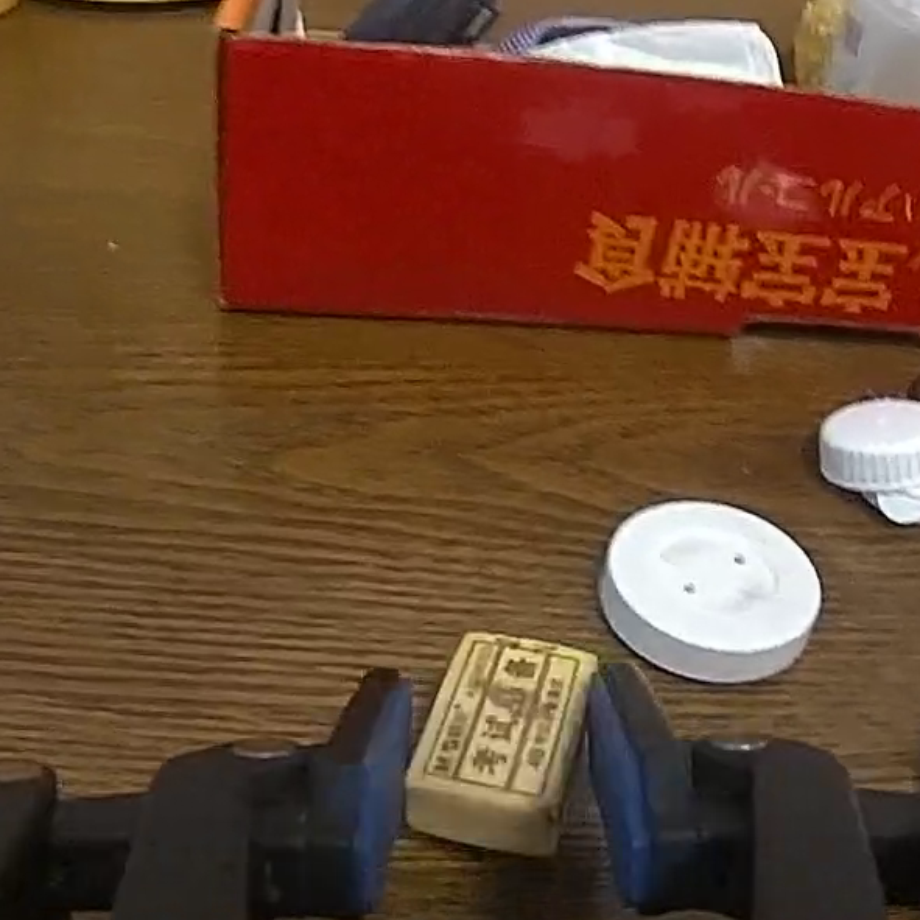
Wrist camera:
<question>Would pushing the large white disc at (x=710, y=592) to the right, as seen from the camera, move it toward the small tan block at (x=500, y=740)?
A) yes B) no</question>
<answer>B</answer>
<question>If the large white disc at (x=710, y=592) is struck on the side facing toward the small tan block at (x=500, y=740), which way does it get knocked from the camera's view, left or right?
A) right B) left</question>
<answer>A</answer>
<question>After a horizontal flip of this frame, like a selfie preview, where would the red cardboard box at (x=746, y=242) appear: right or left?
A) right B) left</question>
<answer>B</answer>
